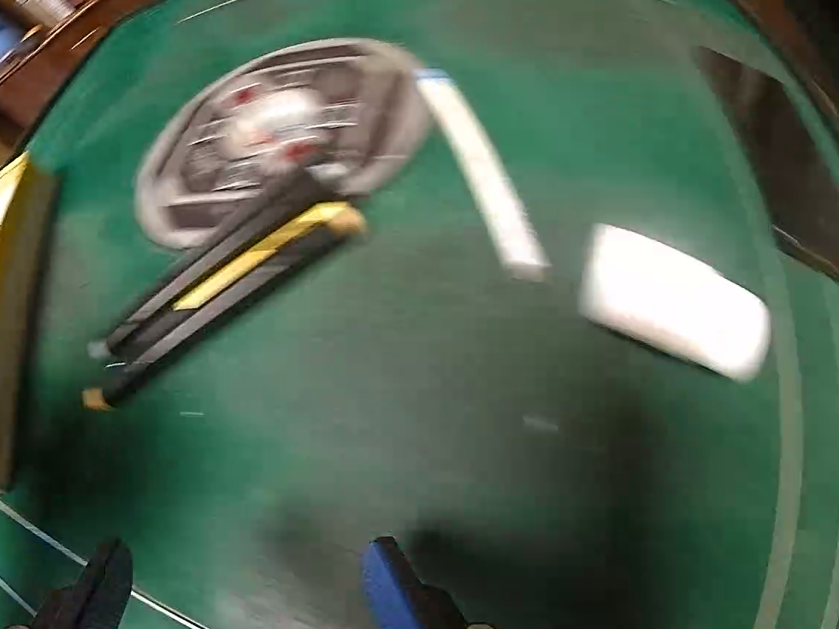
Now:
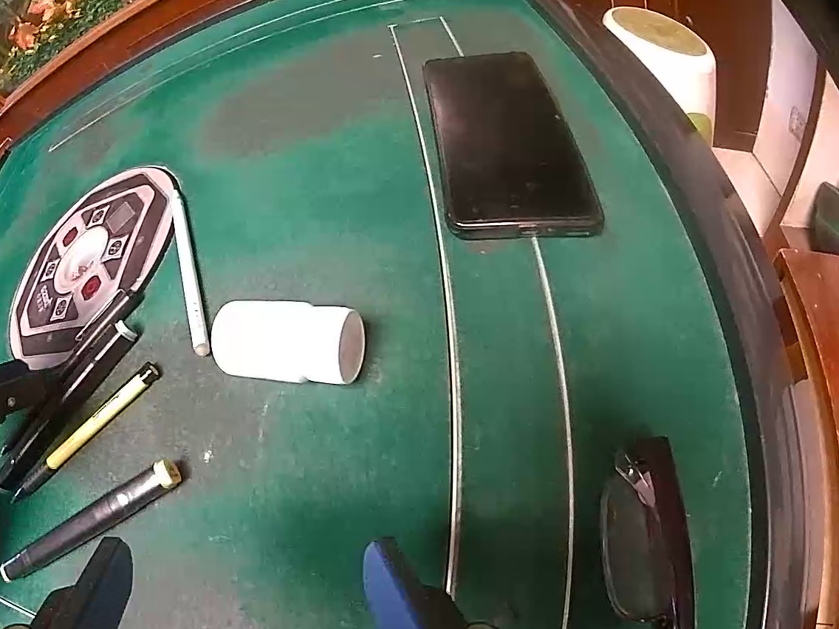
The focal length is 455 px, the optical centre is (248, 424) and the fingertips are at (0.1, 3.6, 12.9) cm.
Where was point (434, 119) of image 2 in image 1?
[726, 110]
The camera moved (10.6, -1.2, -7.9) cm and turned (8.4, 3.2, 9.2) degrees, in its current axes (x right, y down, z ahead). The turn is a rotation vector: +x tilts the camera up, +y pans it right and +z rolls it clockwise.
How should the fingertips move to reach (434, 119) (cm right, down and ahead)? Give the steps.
In image 1: (726, 110)
Lens distortion: too large to triangulate
Depth ≈ 19.7 cm
Right of the camera ≈ 10.4 cm
Down from the camera ≈ -17.1 cm
From the fingertips = (right, down, depth) - fingertips = (10.4, -17.1, 19.7) - (0.1, 3.6, 12.9) = (10.3, -20.7, 6.8) cm
Between the fingers? no
